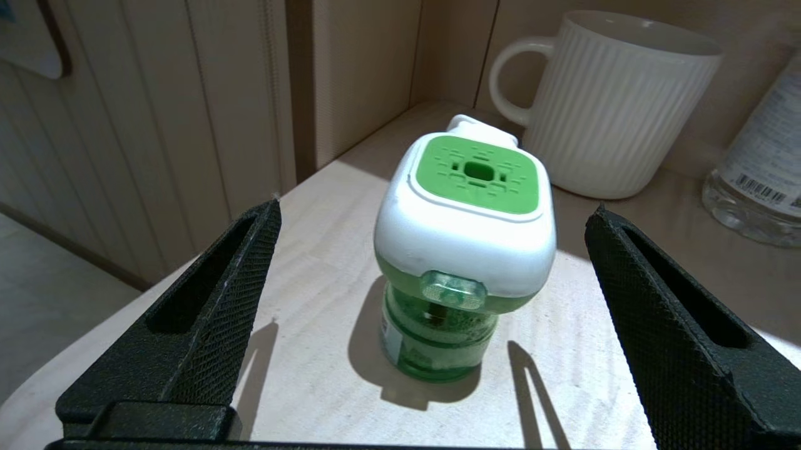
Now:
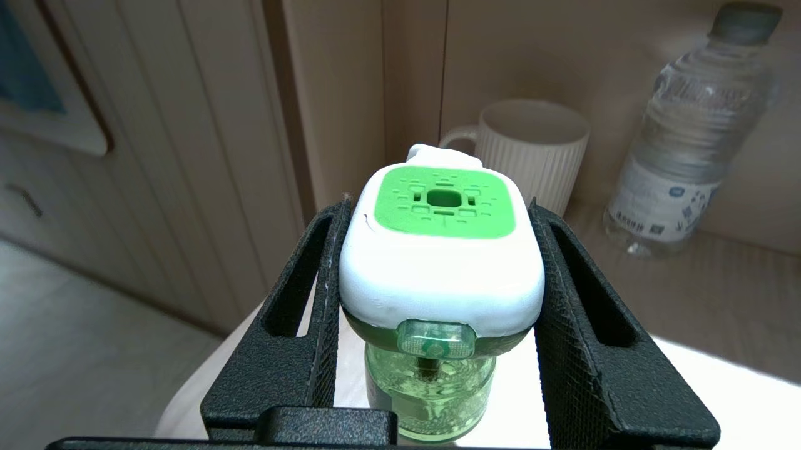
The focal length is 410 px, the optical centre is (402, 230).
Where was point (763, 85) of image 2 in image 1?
out of view
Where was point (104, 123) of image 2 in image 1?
[60, 36]
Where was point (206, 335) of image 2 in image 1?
hidden
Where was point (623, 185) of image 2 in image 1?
[757, 137]
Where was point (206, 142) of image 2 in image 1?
[182, 68]
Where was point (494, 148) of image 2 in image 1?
[586, 59]
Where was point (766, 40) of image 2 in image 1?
out of view
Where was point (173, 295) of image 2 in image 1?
[131, 259]
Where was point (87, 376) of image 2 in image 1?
[16, 341]
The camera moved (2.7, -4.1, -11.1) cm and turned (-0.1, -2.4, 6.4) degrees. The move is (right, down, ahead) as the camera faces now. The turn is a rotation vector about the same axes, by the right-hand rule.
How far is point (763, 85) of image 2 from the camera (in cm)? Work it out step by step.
In image 1: out of view, so can't triangulate
Estimated depth: about 28.8 cm
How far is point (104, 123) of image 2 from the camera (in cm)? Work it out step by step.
In image 1: (60, 36)
Lens distortion: small
Corrected for the turn = (60, 36) rotated by (0.1, 2.4, -6.4) degrees = (69, 79)
Shift in y = 79 - 123 = -44 px
Pixels from centre = 79 - 230 = -151 px
Depth = (focal length * move down - pixels from centre * move ahead) / shift = (410 * (-4.1) - (-151) * (-11.1)) / (-44) = (-1681 - 1676.1) / (-44) = -3357.1 / (-44) = 76.3 cm
